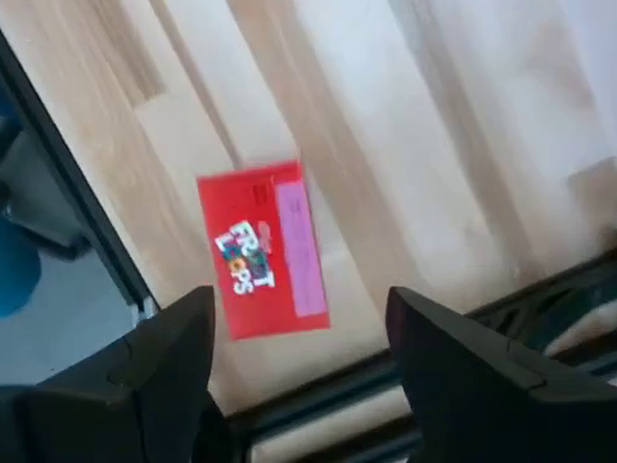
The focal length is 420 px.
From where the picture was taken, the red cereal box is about 16.6 centimetres away.
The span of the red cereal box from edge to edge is 4.2 centimetres.
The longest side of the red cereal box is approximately 7.0 centimetres.
